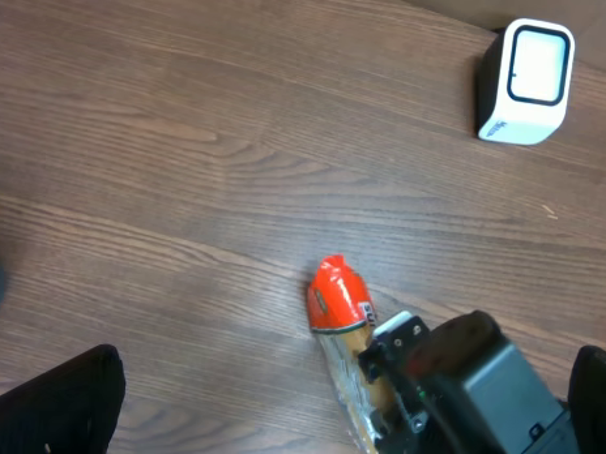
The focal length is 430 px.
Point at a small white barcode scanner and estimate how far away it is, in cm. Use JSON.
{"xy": [528, 58], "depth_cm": 47.5}
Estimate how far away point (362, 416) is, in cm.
38.4
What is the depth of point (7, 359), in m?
0.38
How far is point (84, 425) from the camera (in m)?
0.08
